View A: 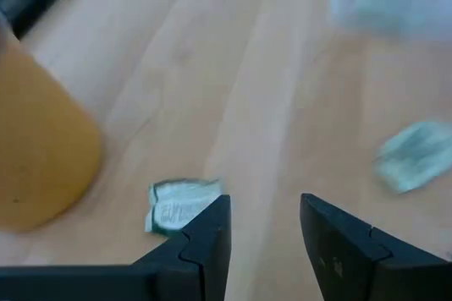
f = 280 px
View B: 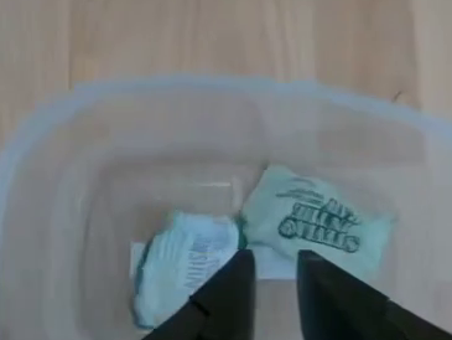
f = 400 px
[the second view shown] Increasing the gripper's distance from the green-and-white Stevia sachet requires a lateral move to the left.
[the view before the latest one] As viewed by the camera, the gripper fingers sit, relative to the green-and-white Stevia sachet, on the left.
